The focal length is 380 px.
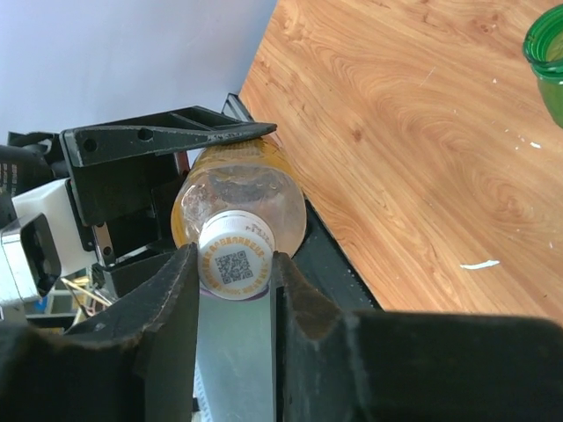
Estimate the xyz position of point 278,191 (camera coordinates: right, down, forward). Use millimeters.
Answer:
(-2, -9, 177)

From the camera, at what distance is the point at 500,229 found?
12.88 inches

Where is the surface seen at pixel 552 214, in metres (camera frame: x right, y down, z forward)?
(0.203, 0.003, 0.298)

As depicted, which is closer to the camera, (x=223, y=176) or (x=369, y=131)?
(x=223, y=176)

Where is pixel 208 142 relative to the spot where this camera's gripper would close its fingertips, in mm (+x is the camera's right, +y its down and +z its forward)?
(-28, -59, 80)

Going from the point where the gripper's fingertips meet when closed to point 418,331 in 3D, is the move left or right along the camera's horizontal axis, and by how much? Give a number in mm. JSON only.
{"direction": "right", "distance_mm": 30}

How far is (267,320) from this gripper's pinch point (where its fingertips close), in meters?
0.468

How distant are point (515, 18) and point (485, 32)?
0.024 meters

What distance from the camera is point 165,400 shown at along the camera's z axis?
0.097 metres

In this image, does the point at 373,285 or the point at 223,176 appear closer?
the point at 223,176

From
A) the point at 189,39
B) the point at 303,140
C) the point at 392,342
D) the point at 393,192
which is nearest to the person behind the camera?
the point at 392,342

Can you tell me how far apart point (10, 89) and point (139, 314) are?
71.7cm

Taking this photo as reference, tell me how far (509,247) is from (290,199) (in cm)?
23.0

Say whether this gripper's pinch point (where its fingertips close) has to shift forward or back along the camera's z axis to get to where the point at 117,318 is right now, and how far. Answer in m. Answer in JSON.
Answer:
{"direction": "back", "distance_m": 0.072}

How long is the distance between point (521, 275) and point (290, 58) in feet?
1.501

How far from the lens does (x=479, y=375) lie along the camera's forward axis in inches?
1.24

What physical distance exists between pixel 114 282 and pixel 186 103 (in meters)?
0.589

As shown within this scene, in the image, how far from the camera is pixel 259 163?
0.616 feet

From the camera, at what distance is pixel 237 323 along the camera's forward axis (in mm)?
666

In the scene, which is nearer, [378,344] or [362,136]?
[378,344]

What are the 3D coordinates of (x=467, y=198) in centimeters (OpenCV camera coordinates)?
(16.7, -1.2, 35.3)

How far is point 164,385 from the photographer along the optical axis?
0.312 feet

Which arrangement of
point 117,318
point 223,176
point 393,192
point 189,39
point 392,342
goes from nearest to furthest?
point 392,342 → point 117,318 → point 223,176 → point 393,192 → point 189,39

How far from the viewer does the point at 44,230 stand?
8.31 inches

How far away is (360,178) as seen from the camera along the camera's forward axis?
46.3cm

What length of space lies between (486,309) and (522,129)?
151mm

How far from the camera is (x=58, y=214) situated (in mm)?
222
